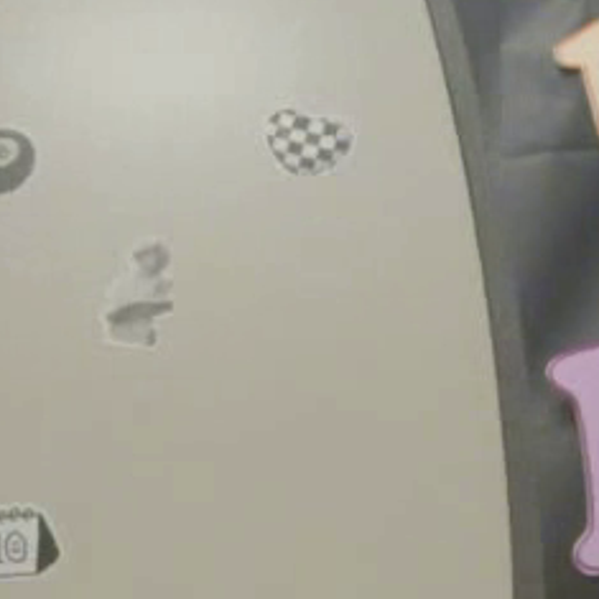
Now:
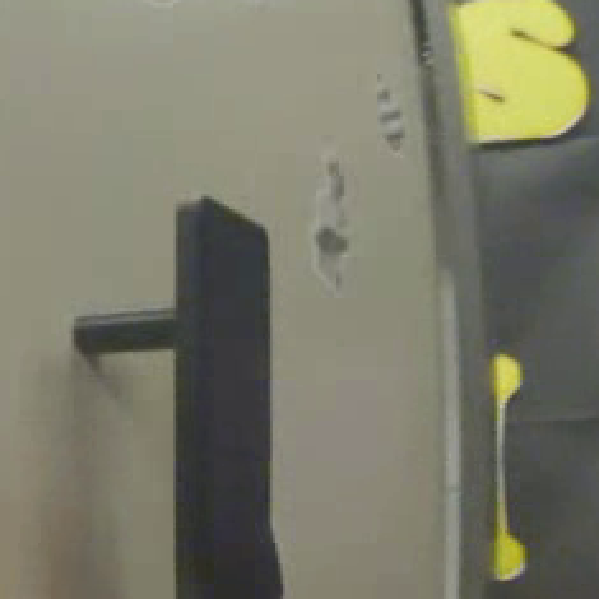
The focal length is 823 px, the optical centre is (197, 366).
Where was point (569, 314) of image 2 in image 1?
hidden
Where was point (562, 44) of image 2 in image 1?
hidden
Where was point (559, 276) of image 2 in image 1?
hidden
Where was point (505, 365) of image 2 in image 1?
hidden
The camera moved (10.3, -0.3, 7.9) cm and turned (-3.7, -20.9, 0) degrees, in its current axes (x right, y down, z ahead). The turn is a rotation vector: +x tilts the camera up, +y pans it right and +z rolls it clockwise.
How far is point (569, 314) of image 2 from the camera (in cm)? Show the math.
Match in image 1: hidden, so can't triangulate
Depth ≈ 89.4 cm
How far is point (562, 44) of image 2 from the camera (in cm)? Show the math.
Match in image 1: hidden, so can't triangulate
Depth ≈ 92.4 cm
